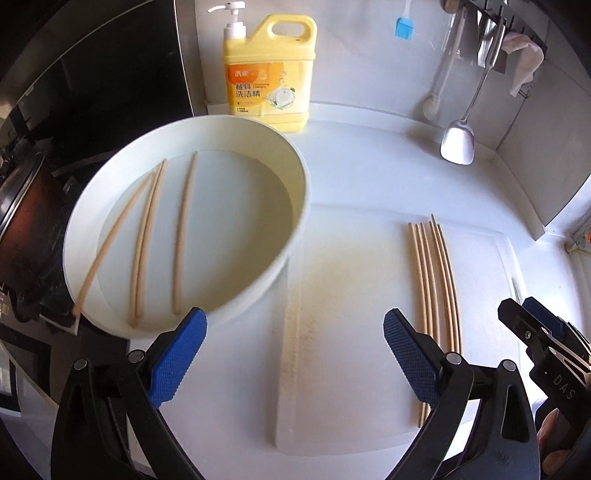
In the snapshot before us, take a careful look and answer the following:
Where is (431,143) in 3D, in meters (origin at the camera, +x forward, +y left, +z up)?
(0.410, -0.310, 0.235)

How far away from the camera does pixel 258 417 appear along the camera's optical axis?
16.2 cm

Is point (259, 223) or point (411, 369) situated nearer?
point (411, 369)

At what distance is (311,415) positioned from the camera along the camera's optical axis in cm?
16.0

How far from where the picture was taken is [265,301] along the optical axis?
0.22m

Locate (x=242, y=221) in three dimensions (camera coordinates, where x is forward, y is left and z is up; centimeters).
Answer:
(24.4, 5.8, 2.8)

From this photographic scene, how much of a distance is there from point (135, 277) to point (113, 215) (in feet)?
0.39

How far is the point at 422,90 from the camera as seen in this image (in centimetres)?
33.0

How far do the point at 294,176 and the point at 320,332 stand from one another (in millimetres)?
163

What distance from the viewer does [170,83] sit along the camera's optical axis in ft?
0.85

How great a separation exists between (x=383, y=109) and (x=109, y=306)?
56.3 centimetres

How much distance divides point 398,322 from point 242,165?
0.27 metres

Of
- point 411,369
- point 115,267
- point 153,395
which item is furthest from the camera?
point 115,267

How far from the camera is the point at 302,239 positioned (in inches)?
9.82

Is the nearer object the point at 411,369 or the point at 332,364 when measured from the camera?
the point at 411,369

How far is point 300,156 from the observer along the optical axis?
217mm

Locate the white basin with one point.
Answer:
(291, 236)

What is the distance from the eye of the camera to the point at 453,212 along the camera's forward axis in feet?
0.99
